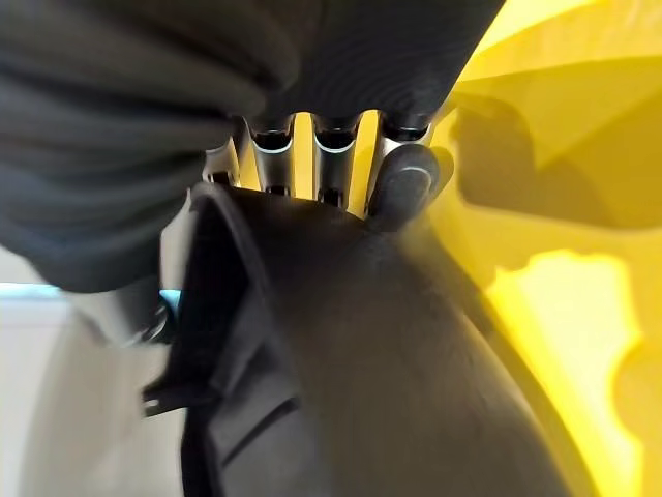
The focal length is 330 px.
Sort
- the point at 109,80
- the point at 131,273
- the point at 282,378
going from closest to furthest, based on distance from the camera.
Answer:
the point at 109,80 < the point at 131,273 < the point at 282,378

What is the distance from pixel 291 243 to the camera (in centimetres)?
8.0

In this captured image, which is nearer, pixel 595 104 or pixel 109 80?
pixel 109 80

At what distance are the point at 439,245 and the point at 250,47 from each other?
0.466 ft

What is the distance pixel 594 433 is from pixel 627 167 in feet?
0.334

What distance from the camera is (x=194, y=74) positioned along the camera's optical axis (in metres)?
0.044

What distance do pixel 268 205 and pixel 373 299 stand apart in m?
0.037

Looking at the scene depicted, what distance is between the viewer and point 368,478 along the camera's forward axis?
5.1 cm

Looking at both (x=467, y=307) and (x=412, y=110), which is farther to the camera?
(x=467, y=307)

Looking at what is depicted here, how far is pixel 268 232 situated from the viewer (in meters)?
0.079

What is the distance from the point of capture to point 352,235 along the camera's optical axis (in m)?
0.092

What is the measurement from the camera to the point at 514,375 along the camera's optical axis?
13.7 cm

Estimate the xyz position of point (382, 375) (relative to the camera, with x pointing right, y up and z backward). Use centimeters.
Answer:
(1.3, -2.2, -6.6)

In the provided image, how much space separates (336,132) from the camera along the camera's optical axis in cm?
10.0

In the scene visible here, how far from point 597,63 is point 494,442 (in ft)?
0.498

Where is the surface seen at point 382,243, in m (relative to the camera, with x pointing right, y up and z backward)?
(0.020, 0.006, -0.097)

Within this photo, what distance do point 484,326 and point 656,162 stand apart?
84 millimetres

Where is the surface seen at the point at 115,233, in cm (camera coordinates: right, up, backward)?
(-5.0, 0.8, -8.2)

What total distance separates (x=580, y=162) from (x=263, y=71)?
143 millimetres

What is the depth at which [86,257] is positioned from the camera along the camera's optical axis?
0.304ft

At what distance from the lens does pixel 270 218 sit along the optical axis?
8.4 cm

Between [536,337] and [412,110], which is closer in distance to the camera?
[412,110]

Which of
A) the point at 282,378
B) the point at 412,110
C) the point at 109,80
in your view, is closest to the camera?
the point at 109,80
